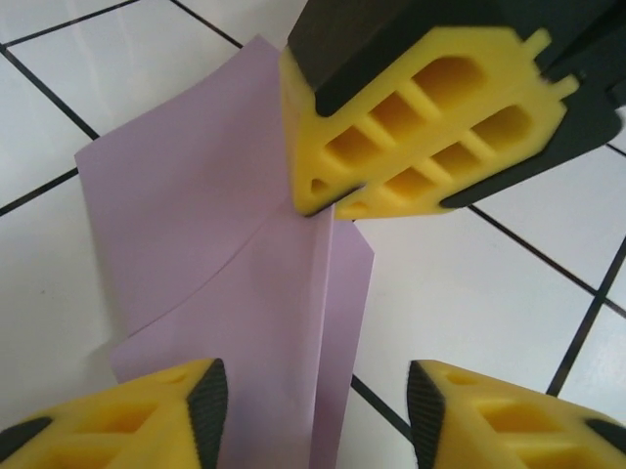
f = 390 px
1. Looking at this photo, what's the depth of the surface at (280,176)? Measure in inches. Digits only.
7.0
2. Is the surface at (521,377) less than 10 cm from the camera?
Nope
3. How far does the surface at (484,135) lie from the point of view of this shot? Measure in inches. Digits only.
3.2
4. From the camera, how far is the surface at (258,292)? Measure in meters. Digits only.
0.141
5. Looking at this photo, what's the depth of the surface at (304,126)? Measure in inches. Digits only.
3.1
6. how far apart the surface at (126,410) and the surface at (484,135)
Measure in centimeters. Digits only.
9.0
